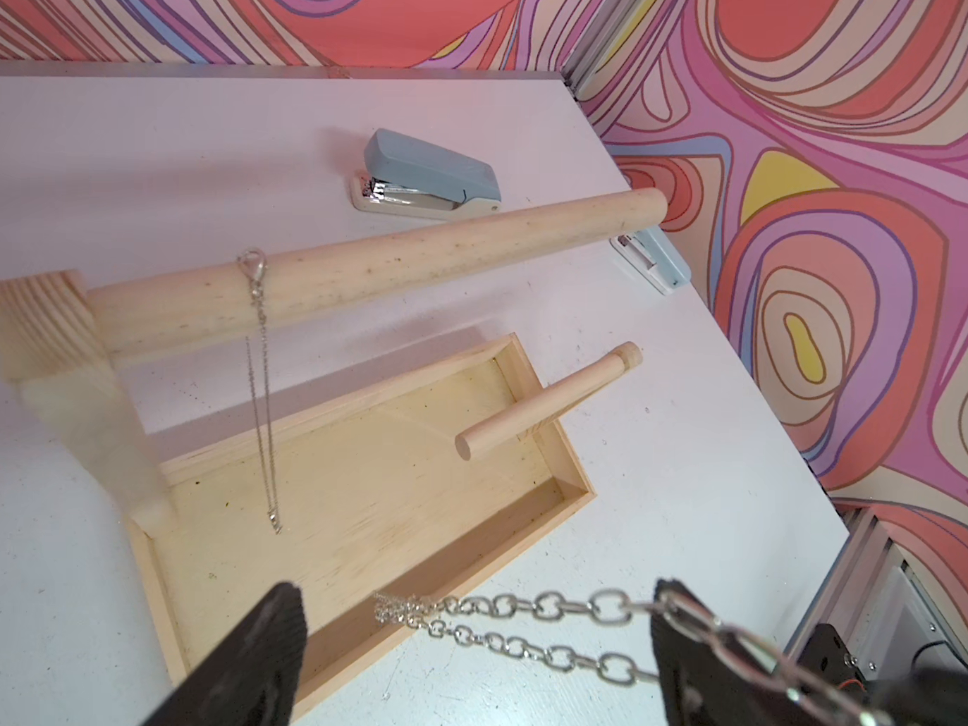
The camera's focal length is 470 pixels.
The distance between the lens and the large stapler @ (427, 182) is 45 cm.
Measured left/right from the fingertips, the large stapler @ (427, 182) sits 4 cm left.
